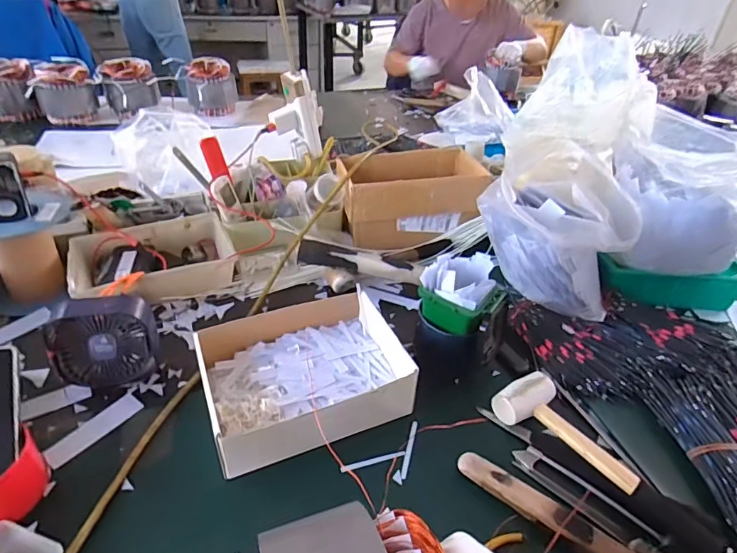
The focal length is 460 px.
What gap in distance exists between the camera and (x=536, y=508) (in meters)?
0.50

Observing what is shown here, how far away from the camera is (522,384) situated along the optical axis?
0.60 m

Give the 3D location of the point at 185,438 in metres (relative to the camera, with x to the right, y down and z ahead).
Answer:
(-0.222, 0.196, 0.560)

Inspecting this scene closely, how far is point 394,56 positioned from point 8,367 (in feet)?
7.48

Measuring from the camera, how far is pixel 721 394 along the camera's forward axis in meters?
0.63

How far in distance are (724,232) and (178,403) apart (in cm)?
82.9

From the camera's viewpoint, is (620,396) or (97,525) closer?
(97,525)

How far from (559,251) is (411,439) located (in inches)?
13.87

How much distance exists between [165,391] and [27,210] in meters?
0.37

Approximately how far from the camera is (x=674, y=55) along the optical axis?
203.8cm

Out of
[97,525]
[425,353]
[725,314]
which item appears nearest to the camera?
[97,525]

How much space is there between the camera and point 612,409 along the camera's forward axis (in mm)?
631

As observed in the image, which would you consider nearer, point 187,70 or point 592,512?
point 592,512

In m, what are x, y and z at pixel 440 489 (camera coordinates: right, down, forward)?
(0.083, 0.247, 0.536)

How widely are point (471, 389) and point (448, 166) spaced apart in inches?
21.46

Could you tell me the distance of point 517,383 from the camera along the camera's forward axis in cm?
60.8

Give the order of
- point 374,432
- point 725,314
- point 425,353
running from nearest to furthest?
1. point 374,432
2. point 425,353
3. point 725,314

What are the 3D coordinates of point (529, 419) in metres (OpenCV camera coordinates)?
(0.207, 0.183, 0.594)

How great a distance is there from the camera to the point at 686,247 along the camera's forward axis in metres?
0.75

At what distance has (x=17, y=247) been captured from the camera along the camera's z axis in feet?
2.39

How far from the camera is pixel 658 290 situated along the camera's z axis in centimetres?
81.0

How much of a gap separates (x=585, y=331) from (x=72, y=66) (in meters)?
1.56

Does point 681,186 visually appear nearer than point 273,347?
No
